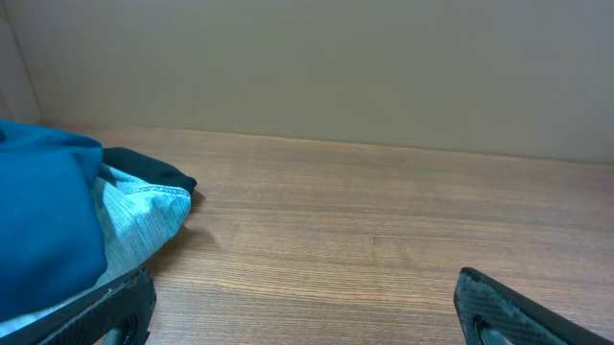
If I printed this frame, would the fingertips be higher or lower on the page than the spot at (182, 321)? higher
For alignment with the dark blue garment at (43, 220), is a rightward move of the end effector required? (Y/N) N
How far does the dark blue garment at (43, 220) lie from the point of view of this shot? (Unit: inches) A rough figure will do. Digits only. 9
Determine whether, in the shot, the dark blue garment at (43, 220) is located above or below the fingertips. above
